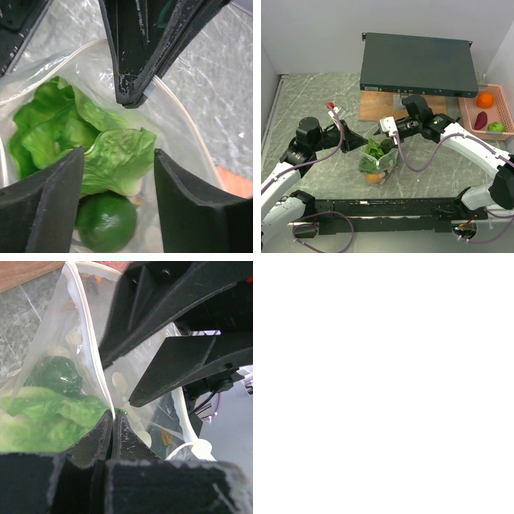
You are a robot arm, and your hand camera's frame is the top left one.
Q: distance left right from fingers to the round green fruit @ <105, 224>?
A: My estimate is 15 mm to the left.
